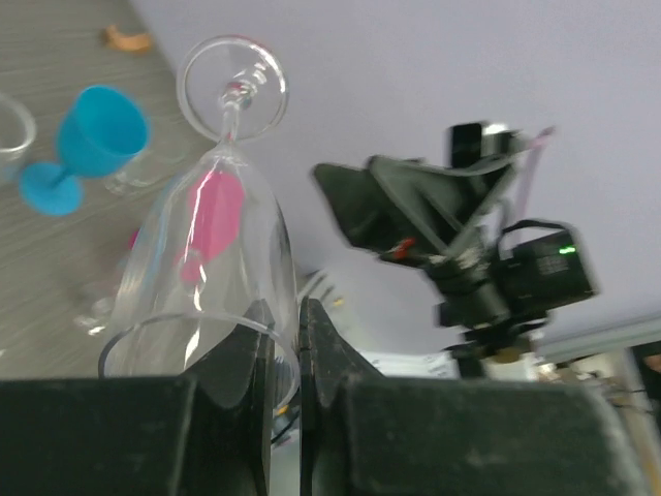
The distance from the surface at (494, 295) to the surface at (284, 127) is 21.6 inches.
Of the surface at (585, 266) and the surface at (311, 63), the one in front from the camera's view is the surface at (585, 266).
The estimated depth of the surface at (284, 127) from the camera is 32.1 inches.
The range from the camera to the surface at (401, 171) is 11.6 inches.
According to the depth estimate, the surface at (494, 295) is 15.1 inches from the camera.
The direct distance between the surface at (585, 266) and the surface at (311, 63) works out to 21.8 inches.
